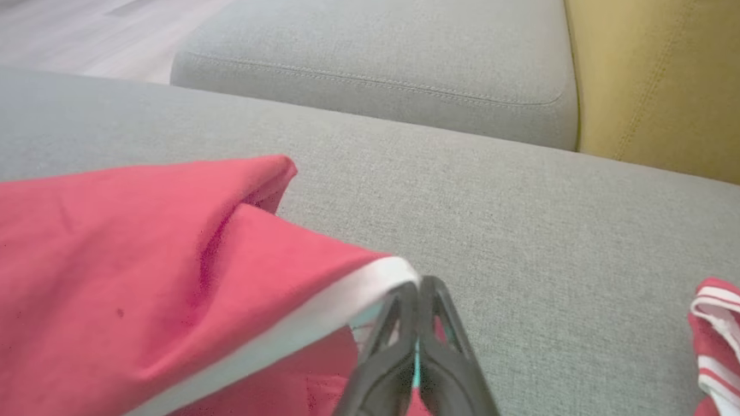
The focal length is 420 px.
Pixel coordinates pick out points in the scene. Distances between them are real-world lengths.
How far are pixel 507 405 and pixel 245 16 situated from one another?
62.8cm

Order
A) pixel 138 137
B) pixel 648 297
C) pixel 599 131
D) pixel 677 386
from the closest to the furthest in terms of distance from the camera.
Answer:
pixel 677 386 → pixel 648 297 → pixel 138 137 → pixel 599 131

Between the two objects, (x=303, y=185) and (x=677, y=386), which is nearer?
(x=677, y=386)

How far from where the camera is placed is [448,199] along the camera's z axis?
0.931 feet

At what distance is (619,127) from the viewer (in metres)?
0.451

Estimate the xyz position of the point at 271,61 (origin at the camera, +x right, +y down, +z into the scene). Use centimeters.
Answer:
(-12.3, -18.4, 57.2)

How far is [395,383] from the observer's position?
0.236 feet

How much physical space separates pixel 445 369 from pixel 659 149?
0.467m

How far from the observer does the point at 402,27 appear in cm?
59.2

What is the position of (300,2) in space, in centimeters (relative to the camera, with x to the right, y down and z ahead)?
(-9.8, -29.8, 65.9)

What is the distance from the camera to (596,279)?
0.746 ft

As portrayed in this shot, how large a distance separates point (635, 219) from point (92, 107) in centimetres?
44.7

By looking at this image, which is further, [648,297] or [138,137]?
[138,137]

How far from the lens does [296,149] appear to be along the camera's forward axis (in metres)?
0.333

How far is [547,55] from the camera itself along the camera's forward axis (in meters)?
0.581

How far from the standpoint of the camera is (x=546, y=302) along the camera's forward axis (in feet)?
0.702

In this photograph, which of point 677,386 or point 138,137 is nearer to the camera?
point 677,386

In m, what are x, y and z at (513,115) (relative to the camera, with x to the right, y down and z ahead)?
(0.174, -0.112, 0.510)

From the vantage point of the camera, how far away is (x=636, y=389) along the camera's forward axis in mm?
176

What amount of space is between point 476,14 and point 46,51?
1466 mm

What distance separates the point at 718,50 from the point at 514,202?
0.852 ft

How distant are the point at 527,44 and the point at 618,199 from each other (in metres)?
0.370

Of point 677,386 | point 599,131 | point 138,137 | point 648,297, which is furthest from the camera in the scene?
point 599,131
